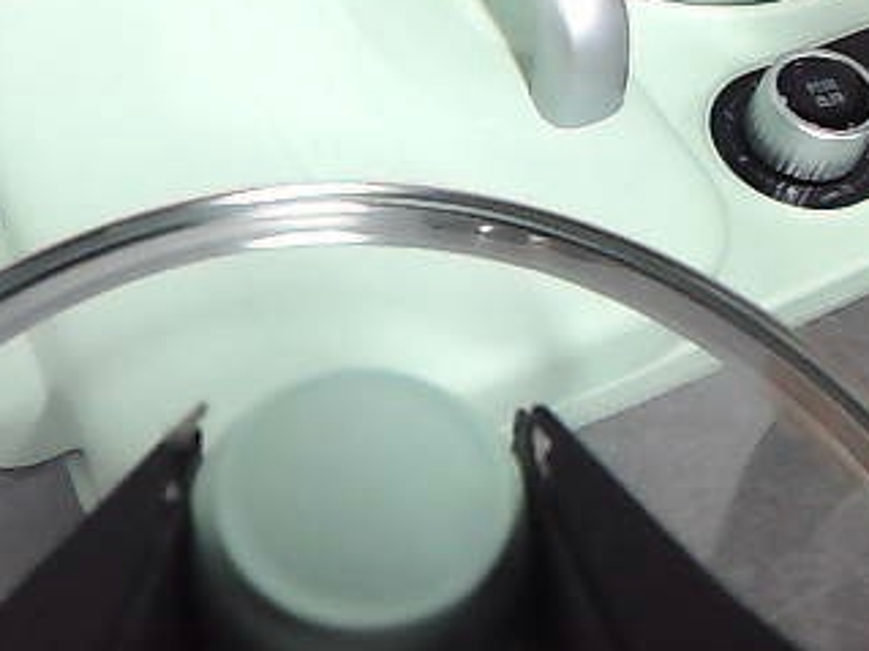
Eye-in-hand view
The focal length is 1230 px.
Suppose two grippers wait at opposite side edges of the image. Which one, right or left, has the longer reach to the knob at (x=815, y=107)?

left

Stitching this image onto the right end of a panorama, would the knob sit nearer the stitch line than the far edge?

no

